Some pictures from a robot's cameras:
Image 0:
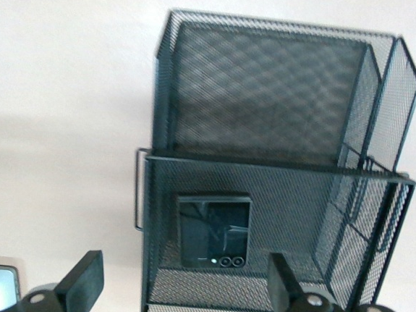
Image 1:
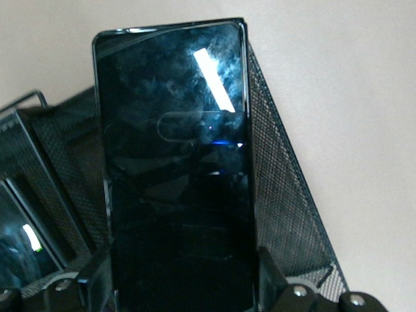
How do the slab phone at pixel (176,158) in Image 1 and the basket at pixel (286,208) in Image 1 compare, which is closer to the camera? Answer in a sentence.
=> The slab phone at pixel (176,158) in Image 1 and the basket at pixel (286,208) in Image 1 differ in depth, and the closer of them is the slab phone.
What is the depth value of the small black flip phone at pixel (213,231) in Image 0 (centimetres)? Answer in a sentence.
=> The z-distance from the camera to the small black flip phone at pixel (213,231) in Image 0 is 28.1 cm.
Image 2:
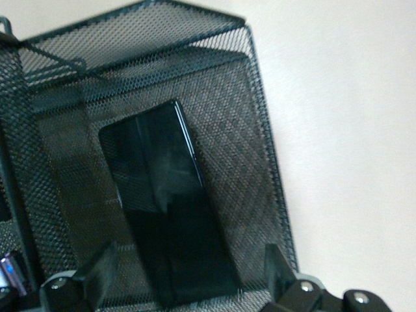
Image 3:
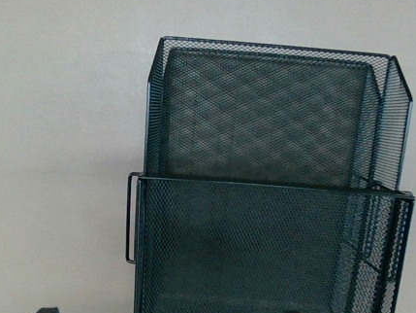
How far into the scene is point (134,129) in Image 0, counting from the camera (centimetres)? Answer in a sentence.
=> Seen from the camera, point (134,129) in Image 0 lies at a depth of 39.5 cm.
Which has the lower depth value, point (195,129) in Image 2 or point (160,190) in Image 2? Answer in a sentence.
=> Of point (195,129) in Image 2 and point (160,190) in Image 2, the camera is closer to point (160,190) in Image 2.
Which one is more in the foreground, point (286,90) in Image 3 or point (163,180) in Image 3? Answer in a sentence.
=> For point (286,90) in Image 3 versus point (163,180) in Image 3, closer to the camera is point (163,180) in Image 3.
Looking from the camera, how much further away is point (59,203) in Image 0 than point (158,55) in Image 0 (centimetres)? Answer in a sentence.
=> Point (59,203) in Image 0 sits deeper in the scene than point (158,55) in Image 0, by 17.8 cm.
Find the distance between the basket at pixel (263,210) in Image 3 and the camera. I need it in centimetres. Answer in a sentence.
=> The distance from the camera to the basket at pixel (263,210) in Image 3 is 48.3 cm.
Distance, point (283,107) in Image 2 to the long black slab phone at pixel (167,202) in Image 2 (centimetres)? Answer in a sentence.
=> The long black slab phone at pixel (167,202) in Image 2 lies at a distance from point (283,107) in Image 2 of about 14.5 cm.
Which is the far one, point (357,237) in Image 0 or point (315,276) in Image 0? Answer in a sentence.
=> Ranking point (357,237) in Image 0 and point (315,276) in Image 0 by depth, the farther comes out as point (315,276) in Image 0.
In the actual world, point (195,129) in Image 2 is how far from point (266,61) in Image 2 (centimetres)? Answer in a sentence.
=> The distance from point (195,129) in Image 2 to point (266,61) in Image 2 is 9.7 cm.
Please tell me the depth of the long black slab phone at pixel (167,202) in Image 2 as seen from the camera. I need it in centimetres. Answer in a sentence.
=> The estimated depth of the long black slab phone at pixel (167,202) in Image 2 from the camera is 21.0 cm.
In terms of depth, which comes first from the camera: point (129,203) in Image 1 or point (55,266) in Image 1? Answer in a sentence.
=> Depth-wise, of point (129,203) in Image 1 and point (55,266) in Image 1, the nearer is point (129,203) in Image 1.
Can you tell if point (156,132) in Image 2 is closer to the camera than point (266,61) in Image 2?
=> Yes.
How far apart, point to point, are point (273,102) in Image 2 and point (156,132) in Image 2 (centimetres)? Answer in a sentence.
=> Taking depth into account, point (273,102) in Image 2 and point (156,132) in Image 2 are 12.3 cm apart.
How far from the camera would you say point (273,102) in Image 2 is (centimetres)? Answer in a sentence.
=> Point (273,102) in Image 2 appears at a camera distance of 25.1 cm.
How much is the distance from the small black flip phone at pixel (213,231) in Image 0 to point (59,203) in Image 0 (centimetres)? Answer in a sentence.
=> The distance from the small black flip phone at pixel (213,231) in Image 0 to point (59,203) in Image 0 is 27.8 cm.
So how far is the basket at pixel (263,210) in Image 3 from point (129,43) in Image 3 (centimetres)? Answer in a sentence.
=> Taking depth into account, the basket at pixel (263,210) in Image 3 and point (129,43) in Image 3 are 26.8 cm apart.
